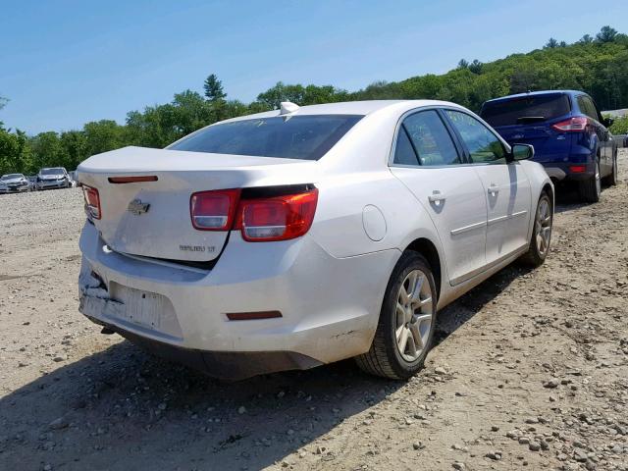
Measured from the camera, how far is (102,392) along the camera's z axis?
351cm

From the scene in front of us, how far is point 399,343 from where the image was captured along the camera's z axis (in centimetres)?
330

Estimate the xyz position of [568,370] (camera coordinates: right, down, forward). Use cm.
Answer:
(145, 77, 343)

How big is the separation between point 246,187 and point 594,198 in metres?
7.96

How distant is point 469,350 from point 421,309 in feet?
1.93

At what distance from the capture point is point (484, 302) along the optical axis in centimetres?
484

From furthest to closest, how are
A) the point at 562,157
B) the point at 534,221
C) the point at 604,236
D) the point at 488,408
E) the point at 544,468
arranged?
the point at 562,157
the point at 604,236
the point at 534,221
the point at 488,408
the point at 544,468

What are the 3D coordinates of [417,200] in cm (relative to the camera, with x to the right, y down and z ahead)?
(59, -20, 341)

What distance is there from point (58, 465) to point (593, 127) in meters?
8.78

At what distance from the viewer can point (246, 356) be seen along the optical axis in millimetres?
2744

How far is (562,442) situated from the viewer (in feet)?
8.85

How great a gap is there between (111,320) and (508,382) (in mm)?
2174

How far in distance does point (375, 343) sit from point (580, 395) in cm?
109

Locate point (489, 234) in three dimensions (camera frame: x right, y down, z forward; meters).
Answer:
(1.25, -0.01, 4.30)

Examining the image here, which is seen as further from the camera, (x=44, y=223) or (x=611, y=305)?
(x=44, y=223)

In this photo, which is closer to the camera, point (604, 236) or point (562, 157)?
point (604, 236)

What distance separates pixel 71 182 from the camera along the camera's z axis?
133 ft

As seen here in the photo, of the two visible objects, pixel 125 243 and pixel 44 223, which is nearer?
pixel 125 243

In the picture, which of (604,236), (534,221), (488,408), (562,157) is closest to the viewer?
(488,408)

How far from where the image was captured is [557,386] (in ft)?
10.6

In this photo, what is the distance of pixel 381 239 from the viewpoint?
3.05 metres

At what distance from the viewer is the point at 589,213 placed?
837 centimetres

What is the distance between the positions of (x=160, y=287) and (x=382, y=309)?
1.12 meters
